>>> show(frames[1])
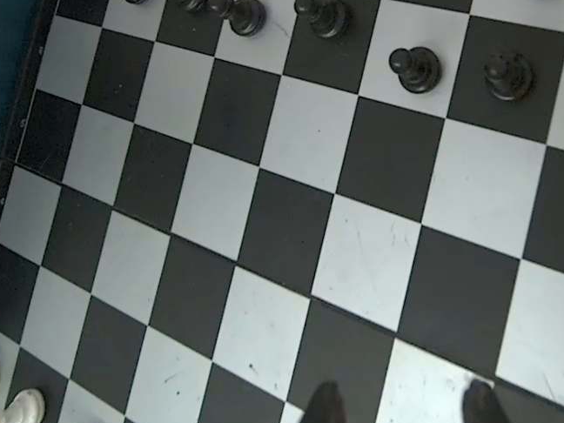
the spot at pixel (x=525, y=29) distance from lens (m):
0.179
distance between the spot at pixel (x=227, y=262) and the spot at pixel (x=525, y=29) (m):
0.144
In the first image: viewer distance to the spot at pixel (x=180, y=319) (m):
0.264
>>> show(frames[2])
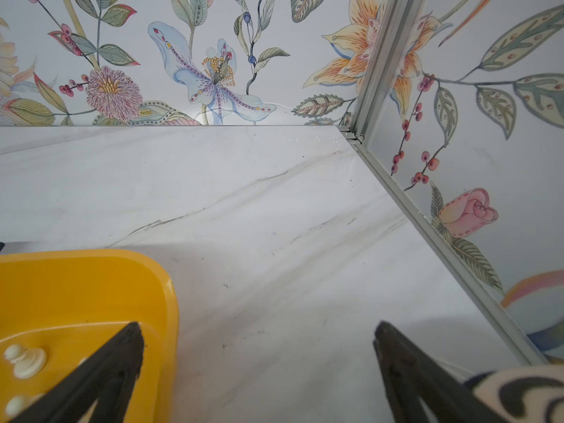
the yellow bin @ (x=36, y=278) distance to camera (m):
0.131
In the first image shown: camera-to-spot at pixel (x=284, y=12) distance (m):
0.232
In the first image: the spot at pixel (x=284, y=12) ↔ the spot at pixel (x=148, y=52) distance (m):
0.073
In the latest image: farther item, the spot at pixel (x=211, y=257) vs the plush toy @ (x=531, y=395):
spot at pixel (x=211, y=257)
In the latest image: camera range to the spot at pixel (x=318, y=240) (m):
0.254
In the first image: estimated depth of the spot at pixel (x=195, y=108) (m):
0.258
